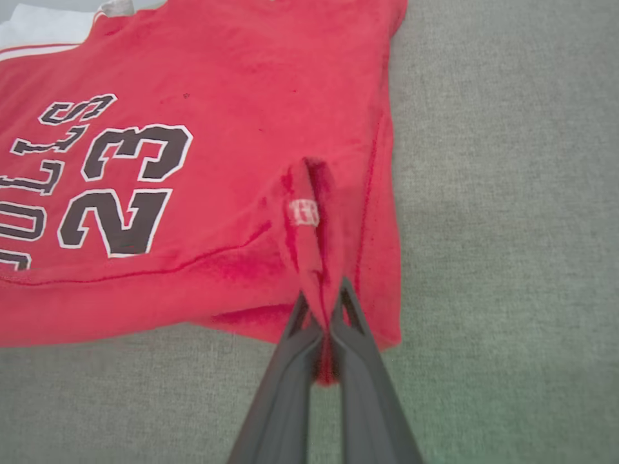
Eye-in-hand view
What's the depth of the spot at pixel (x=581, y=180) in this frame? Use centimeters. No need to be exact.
About 14 cm

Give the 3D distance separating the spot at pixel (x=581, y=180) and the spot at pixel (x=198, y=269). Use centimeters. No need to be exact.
About 19 cm

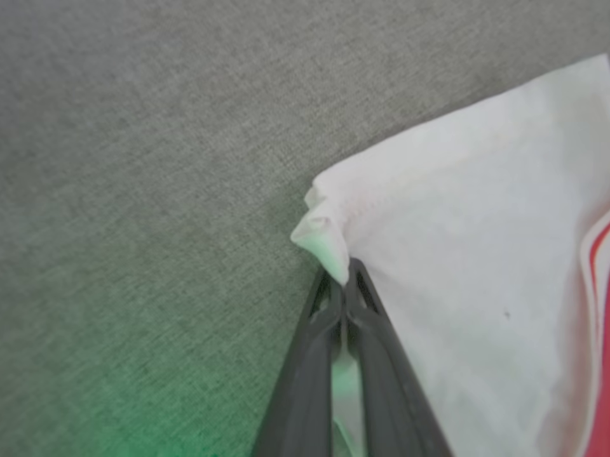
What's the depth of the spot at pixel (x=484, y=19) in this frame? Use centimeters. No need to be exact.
About 13 cm

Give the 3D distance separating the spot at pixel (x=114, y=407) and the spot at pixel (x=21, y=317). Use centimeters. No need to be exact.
About 4 cm

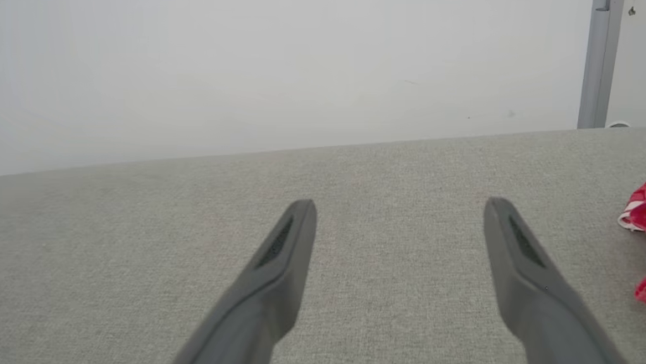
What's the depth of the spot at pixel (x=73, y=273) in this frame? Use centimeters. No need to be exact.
About 37 cm

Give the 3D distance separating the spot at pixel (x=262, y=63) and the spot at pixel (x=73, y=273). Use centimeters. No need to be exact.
About 37 cm

